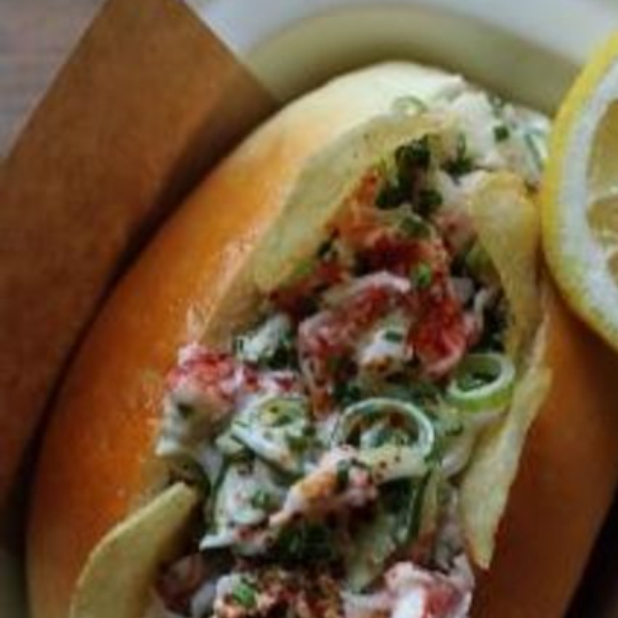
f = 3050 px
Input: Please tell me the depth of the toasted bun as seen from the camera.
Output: 51 cm
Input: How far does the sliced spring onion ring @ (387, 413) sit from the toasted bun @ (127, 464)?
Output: 4 cm
